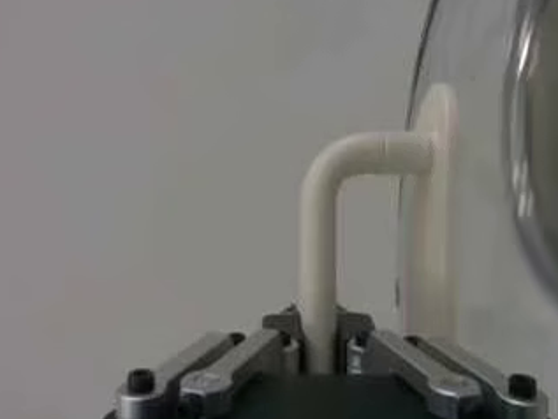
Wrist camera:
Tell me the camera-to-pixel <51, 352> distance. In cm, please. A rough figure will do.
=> 54cm
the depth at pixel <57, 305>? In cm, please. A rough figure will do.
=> 54cm
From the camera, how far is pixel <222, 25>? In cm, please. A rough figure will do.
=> 54cm
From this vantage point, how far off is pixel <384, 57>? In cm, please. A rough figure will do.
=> 54cm
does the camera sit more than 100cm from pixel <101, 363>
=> no
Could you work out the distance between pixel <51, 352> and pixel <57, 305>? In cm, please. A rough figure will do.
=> 4cm
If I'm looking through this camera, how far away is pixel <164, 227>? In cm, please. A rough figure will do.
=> 54cm
